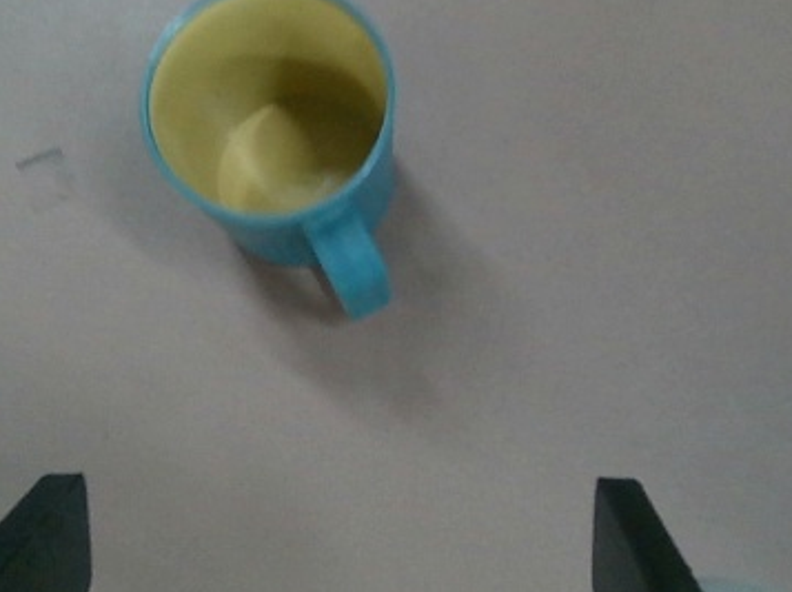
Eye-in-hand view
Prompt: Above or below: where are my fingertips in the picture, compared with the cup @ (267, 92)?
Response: below

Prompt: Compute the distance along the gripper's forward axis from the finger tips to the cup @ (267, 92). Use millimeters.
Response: 201 mm

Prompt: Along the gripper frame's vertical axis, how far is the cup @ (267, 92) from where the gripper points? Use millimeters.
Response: up by 91 mm

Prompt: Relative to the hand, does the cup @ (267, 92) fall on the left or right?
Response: left

